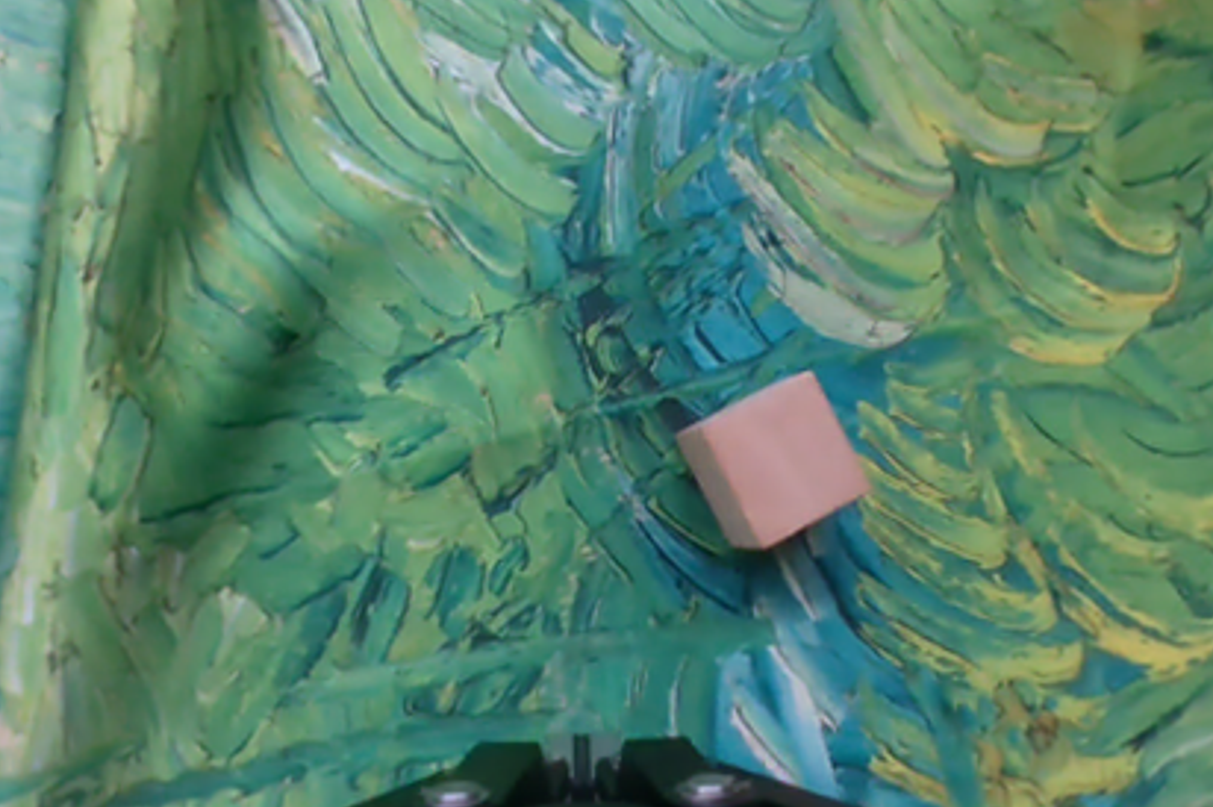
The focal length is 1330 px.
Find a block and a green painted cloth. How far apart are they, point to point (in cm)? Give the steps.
Block: at (769, 457), depth ≈ 29.6 cm
Green painted cloth: at (254, 210), depth ≈ 30.9 cm
Gap across the image ≈ 13.1 cm
Depth gap = 30.9 - 29.6 = 1.3 cm
Straight-line distance = sqrt(gap across the image^2 + depth gap^2) = sqrt(13.1^2 + 1.3^2) = 13.2 cm
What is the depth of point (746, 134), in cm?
33.1
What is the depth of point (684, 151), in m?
0.328
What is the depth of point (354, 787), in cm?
30.2
